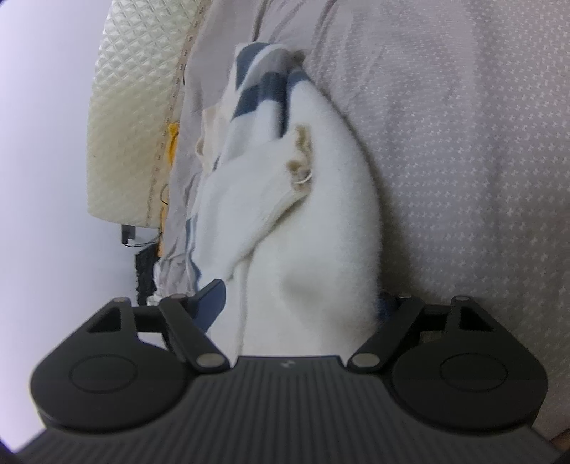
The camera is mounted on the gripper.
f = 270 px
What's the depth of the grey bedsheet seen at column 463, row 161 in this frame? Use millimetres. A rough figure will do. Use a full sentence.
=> The depth of the grey bedsheet seen at column 463, row 161 is 112 mm.
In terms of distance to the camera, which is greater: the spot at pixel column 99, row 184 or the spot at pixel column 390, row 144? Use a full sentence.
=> In terms of distance to the camera, between the spot at pixel column 99, row 184 and the spot at pixel column 390, row 144 the larger belongs to the spot at pixel column 99, row 184.
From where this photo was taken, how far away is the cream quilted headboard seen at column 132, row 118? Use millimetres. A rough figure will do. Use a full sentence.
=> The cream quilted headboard seen at column 132, row 118 lies at roughly 838 mm from the camera.
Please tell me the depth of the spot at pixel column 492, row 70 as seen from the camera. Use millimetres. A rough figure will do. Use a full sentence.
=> Along the camera's viewing axis, the spot at pixel column 492, row 70 is 90 mm out.
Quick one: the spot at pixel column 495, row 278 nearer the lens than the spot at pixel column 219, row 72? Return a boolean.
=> True
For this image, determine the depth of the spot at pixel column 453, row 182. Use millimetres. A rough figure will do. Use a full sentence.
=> The camera is separated from the spot at pixel column 453, row 182 by 117 mm.
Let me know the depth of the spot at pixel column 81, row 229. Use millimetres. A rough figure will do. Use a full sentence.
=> In this image, the depth of the spot at pixel column 81, row 229 is roughly 1156 mm.
